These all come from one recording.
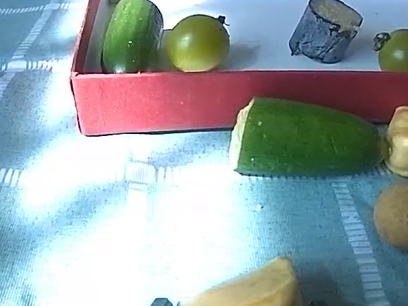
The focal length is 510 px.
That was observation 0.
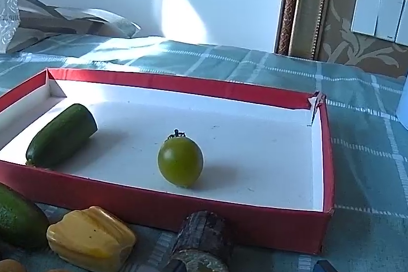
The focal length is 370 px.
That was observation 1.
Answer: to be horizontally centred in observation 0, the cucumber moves left.
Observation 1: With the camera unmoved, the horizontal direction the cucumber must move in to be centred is right.
